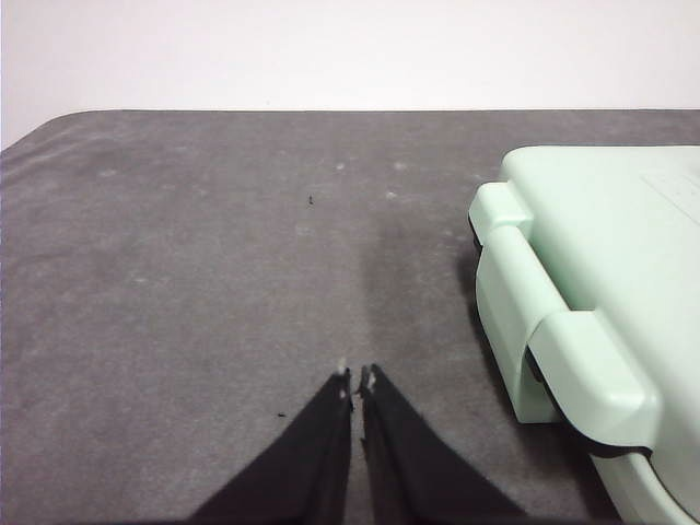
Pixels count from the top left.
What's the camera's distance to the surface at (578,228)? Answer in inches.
9.7 in
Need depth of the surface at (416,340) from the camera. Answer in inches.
11.9 in
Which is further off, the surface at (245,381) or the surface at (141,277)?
the surface at (141,277)
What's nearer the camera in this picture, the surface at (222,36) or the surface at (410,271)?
the surface at (410,271)
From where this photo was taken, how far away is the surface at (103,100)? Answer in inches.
26.6 in
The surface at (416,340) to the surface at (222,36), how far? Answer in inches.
20.4 in
